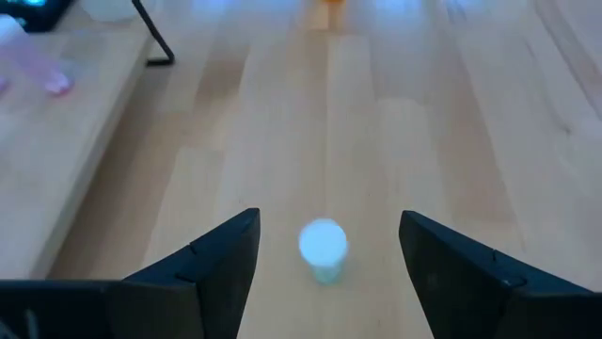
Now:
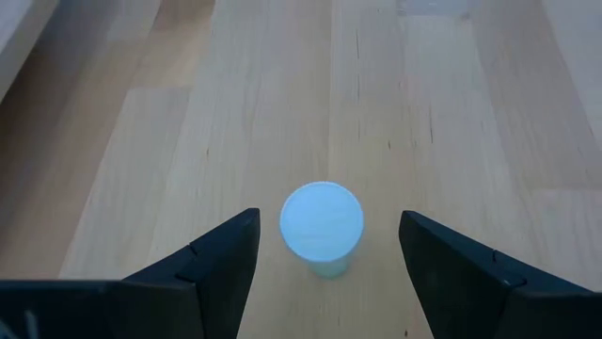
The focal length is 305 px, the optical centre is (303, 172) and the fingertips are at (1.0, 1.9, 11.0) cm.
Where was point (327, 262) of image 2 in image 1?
[324, 268]
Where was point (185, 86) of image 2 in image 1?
[220, 148]
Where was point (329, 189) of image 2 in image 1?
[328, 225]
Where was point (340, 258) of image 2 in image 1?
[334, 264]
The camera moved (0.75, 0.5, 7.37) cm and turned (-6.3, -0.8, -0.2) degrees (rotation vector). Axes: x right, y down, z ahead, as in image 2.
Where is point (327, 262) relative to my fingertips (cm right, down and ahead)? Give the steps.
Same point in image 1: (324, 268)
Lens distortion: small
With the camera's turn undone = (324, 268) rotated by (6.3, 0.8, 0.2) degrees = (327, 232)
Disparity in y = 232 - 262 = -30 px
Pixels from centre = 232 - 172 = 60 px
Depth = (focal length × move down - pixels from centre × move ahead) / disparity = (305 × 0.5 - 60 × 7.37) / (-30) = (152.5 - 442.2) / (-30) = -289.7 / (-30) = 9.7 cm
Right of the camera = (x - centre x) × depth / focal length = (327 - 303) × 9.7 / 305 = 0.8 cm
Down from the camera = (y - centre y) × depth / focal length = (262 - 172) × 9.7 / 305 = 2.9 cm
From the fingertips = (right, down, depth) - fingertips = (0.8, 2.9, 9.7) - (1.0, 1.9, 11.0) = (-0.2, 1.0, -1.3) cm
Would closing now pinch that exact spot? yes
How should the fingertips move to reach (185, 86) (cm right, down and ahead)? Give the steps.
Same point in image 1: (220, 148)
Lens distortion: small
With the camera's turn undone = (220, 148) rotated by (6.3, 0.8, 0.2) degrees = (224, 114)
Disparity in x = 224 - 185 = 39 px
Pixels from centre = 224 - 303 = -79 px
Depth = (focal length × move right - pixels from centre × move ahead) / disparity = (305 × 0.75 - (-79) × 7.37) / 39 = (228.75 - (-582.23)) / 39 = 810.98 / 39 = 20.8 cm
Right of the camera = (x - centre x) × depth / focal length = (185 - 303) × 20.8 / 305 = -8.0 cm
Down from the camera = (y - centre y) × depth / focal length = (86 - 172) × 20.8 / 305 = -5.9 cm
From the fingertips = (right, down, depth) - fingertips = (-8.0, -5.9, 20.8) - (1.0, 1.9, 11.0) = (-9.0, -7.8, 9.8) cm
Would closing now pinch that exact spot? no
